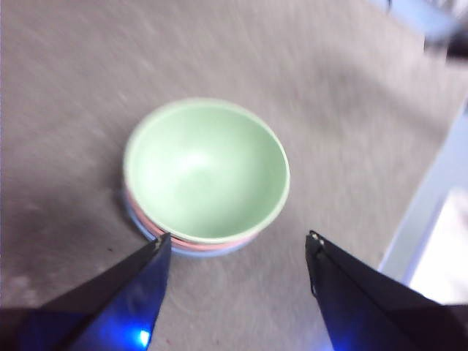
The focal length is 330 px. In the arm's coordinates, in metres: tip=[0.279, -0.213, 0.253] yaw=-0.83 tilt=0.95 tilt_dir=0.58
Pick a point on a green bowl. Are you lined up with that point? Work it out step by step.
Green bowl: at (206, 169)
Going straight down, the gripper lands at: (188, 332)
Error right in the picture ≈ 0.004 m
Error up in the picture ≈ 0.172 m
Picture right, in the arm's axes = (cos(yaw), sin(yaw)) = (cos(-0.83), sin(-0.83)) = (0.675, -0.738)
Picture up, in the arm's axes = (-sin(yaw), cos(yaw)) = (0.738, 0.675)
Move = error right · picture right + error up · picture up = 0.004 · (0.675, -0.738) + 0.172 · (0.738, 0.675) = (0.130, 0.113) m
Goal = tip + move = (0.279, -0.213) + (0.130, 0.113) = (0.409, -0.100) m
Distance to move = √(0.130² + 0.113²) = 0.172 m
Lined up (within 0.02 m)? 0.172 ≥ 0.02, so no
